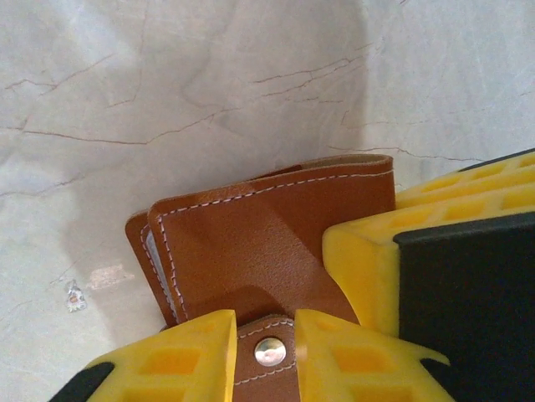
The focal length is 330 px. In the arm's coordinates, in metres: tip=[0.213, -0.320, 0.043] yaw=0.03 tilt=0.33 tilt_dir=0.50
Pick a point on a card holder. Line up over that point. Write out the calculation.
Card holder: at (259, 243)
Where the gripper would land: (260, 316)
Offset right in the image ≈ 0.001 m
Offset up in the image ≈ 0.022 m
Image right, in the arm's axes = (cos(yaw), sin(yaw)) = (cos(0.03), sin(0.03)) = (1.000, 0.030)
Image up, in the arm's axes = (-sin(yaw), cos(yaw)) = (-0.030, 1.000)
Move = offset right × image right + offset up × image up = 0.001 × (1.000, 0.030) + 0.022 × (-0.030, 1.000) = (0.000, 0.022) m
New position = tip + move = (0.213, -0.320) + (0.000, 0.022) = (0.213, -0.298) m
Length of the move = √(0.000² + 0.022²) = 0.022 m
Lined up before the move (within 0.02 m)? 0.022 ≥ 0.02, so no
